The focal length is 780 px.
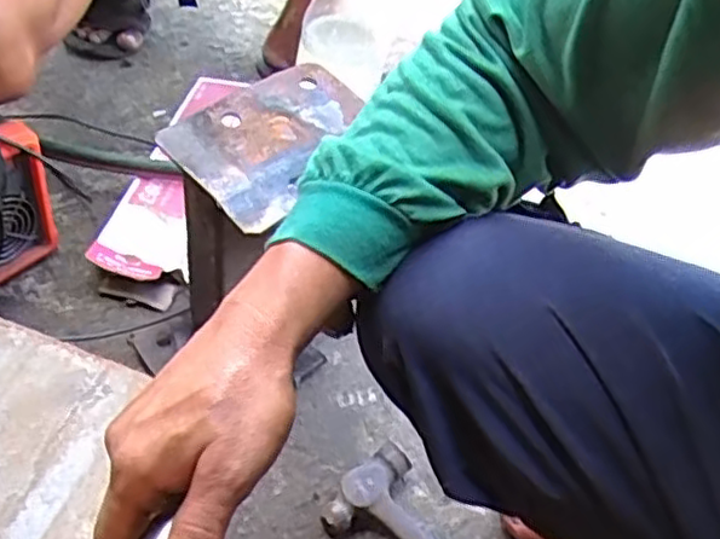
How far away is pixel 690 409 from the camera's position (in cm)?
39.3

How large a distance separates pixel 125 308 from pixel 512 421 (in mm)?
527

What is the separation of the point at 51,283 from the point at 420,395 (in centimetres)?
56.7

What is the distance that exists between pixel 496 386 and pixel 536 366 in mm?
21

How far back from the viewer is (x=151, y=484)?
349 millimetres

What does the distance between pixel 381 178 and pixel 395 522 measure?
1.249ft

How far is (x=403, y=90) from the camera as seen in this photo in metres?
0.418

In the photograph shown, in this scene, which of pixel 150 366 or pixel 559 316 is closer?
pixel 559 316

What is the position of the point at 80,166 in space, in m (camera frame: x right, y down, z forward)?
(-0.340, -0.126, 0.929)

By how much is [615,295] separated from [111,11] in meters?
0.985

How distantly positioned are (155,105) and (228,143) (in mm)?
519

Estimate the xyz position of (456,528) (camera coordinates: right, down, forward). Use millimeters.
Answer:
(81, 220, 682)

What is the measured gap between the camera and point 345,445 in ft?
2.383

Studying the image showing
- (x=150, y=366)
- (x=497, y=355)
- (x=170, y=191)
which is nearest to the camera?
(x=497, y=355)

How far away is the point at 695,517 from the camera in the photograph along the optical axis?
0.399 metres

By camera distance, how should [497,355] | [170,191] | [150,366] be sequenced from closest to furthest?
[497,355], [150,366], [170,191]

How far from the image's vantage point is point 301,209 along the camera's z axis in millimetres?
398

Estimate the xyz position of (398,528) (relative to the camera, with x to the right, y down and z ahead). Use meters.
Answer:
(0.031, 0.217, 0.668)

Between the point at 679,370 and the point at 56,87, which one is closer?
the point at 679,370

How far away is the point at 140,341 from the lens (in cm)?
75.1

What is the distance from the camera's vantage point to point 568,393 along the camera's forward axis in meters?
0.384

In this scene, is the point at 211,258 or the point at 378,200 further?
the point at 211,258

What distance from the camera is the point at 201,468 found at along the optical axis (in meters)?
0.344
